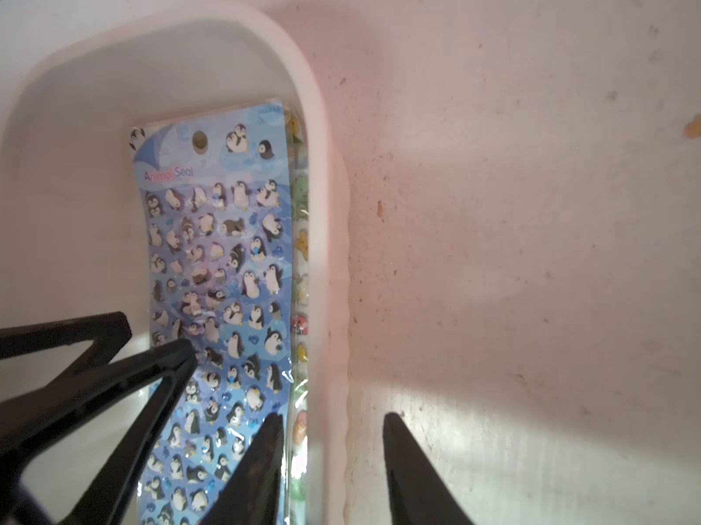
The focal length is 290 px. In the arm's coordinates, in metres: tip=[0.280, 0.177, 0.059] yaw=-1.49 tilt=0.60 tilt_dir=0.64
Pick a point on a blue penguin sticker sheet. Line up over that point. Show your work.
Blue penguin sticker sheet: pixel (212, 162)
Where the gripper would land: (334, 430)
Offset right in the image ≈ -0.078 m
Offset up in the image ≈ 0.101 m
Image right, in the arm's axes = (cos(yaw), sin(yaw)) = (cos(-1.49), sin(-1.49)) = (0.081, -0.997)
Image up, in the arm's axes = (-sin(yaw), cos(yaw)) = (0.997, 0.081)
Move = offset right * image right + offset up * image up = -0.078 * (0.081, -0.997) + 0.101 * (0.997, 0.081) = (0.094, 0.086) m
Goal = tip + move = (0.280, 0.177) + (0.094, 0.086) = (0.374, 0.263) m
Length of the move = sqrt(0.094^2 + 0.086^2) = 0.127 m
Lined up before the move (within 0.02 m)? 0.127 >= 0.02, so no
